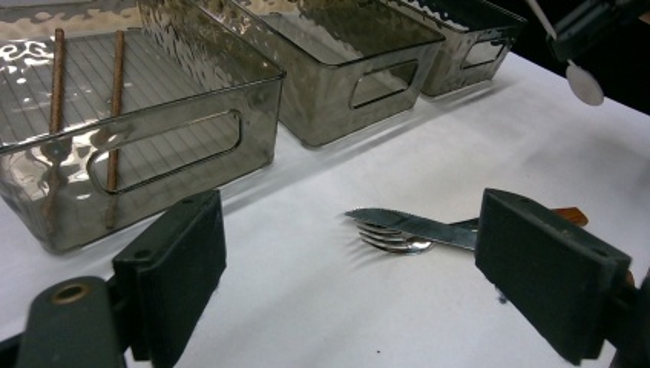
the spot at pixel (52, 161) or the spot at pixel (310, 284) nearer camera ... spot at pixel (52, 161)
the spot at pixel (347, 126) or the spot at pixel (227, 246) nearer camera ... spot at pixel (227, 246)
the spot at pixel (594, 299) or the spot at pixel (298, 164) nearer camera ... spot at pixel (594, 299)
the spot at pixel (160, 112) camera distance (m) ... 0.16
